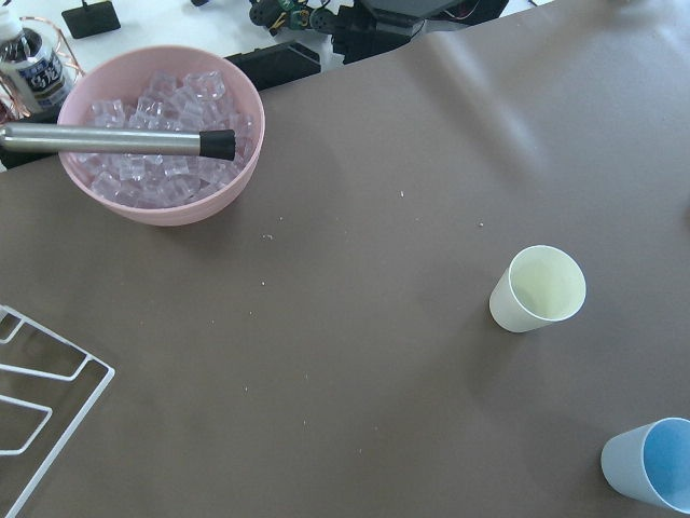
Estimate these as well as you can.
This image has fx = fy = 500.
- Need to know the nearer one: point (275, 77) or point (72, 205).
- point (72, 205)
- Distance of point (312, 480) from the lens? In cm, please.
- 47.0 cm
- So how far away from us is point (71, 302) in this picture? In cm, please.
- 51.3 cm
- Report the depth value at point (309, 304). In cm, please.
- 53.6 cm
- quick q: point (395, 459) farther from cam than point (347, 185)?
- no
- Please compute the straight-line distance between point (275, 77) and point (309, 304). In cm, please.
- 31.0 cm
